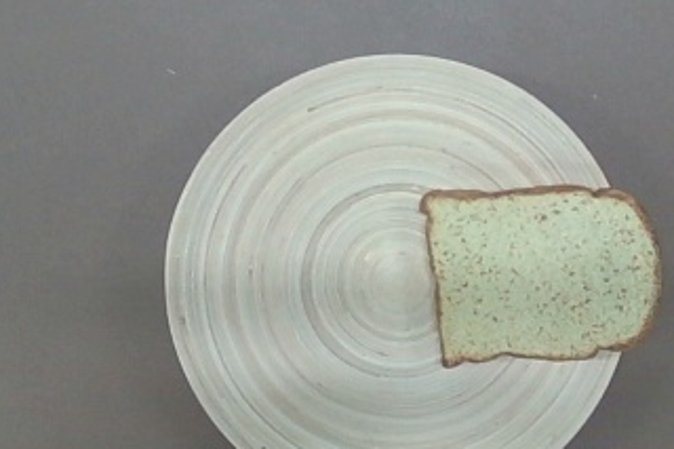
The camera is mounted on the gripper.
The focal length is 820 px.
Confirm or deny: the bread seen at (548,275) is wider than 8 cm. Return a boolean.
True

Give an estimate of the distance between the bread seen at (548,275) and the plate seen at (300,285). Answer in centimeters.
Approximately 16.6 cm.

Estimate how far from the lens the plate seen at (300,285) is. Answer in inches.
Approximately 21.7 in.

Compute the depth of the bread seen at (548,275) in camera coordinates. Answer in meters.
Approximately 0.509 m.

